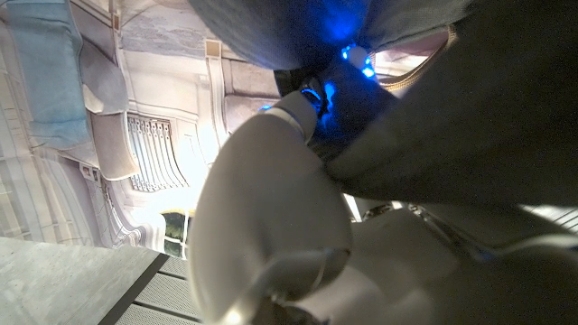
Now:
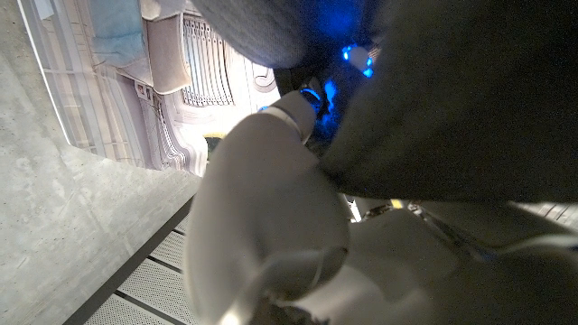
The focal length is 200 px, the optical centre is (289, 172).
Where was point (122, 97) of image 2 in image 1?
[65, 177]
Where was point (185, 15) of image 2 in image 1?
[129, 114]
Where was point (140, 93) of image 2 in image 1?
[86, 174]
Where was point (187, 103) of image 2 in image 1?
[136, 189]
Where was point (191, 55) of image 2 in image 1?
[138, 148]
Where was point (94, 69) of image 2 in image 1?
[31, 151]
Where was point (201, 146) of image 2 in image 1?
[158, 223]
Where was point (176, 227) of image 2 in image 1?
[136, 298]
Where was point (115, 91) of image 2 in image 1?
[56, 172]
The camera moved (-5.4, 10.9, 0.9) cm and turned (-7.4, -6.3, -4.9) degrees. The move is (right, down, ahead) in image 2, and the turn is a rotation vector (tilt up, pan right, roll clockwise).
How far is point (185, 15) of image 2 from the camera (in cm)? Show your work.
Match in image 1: (129, 114)
Lens distortion: small, but non-square pixels can throw off triangulation
Depth by eye ≈ 41.5 cm
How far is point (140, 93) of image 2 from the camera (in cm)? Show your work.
Match in image 1: (86, 174)
Lens distortion: small, but non-square pixels can throw off triangulation
Depth by eye ≈ 64.4 cm
